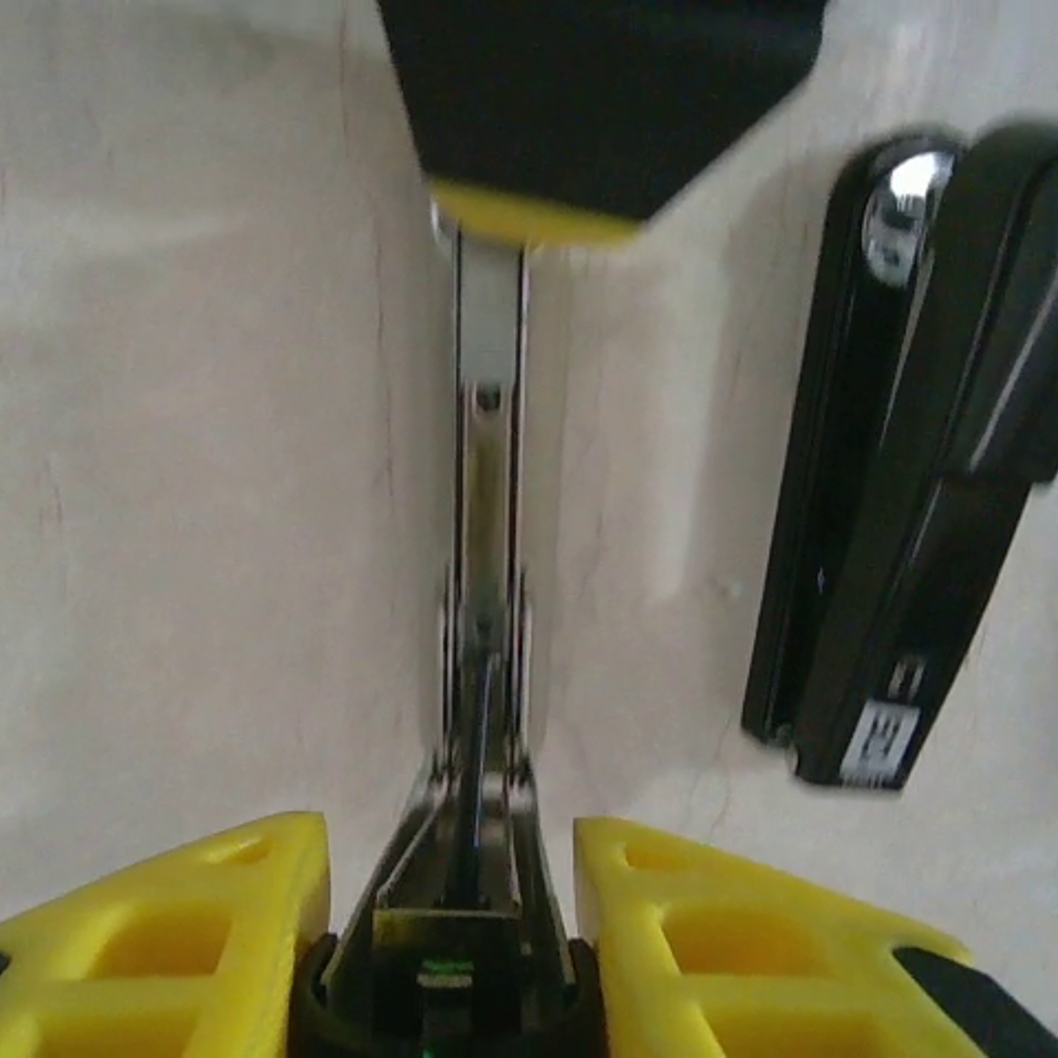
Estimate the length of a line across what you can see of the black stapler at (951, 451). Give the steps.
True size ~ 14.0 cm
Edge pixels: (894, 787), (1007, 125)
Size in the image = sqrt((1007 - 894)**2 + (787 - 125)**2) = 672 px
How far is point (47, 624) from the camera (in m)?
0.214
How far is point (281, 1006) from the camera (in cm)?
6.2
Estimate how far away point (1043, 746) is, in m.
0.239
